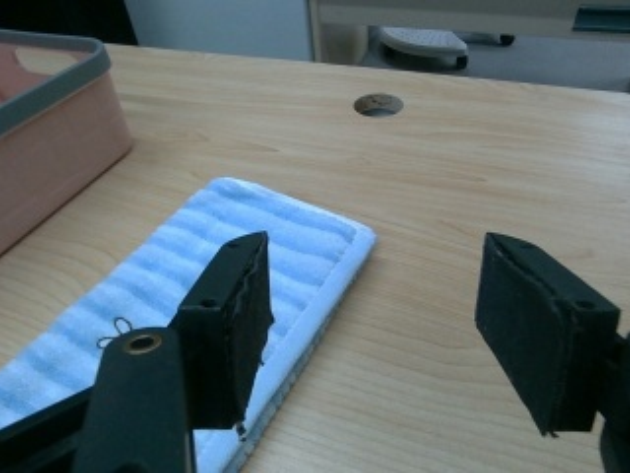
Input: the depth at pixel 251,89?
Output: ~470 millimetres
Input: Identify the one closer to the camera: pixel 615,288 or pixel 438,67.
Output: Pixel 615,288
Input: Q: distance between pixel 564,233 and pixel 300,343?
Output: ~191 millimetres
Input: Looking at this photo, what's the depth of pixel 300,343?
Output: ~214 millimetres
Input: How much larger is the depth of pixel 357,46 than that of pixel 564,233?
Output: ~1541 millimetres
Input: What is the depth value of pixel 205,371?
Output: ~73 millimetres
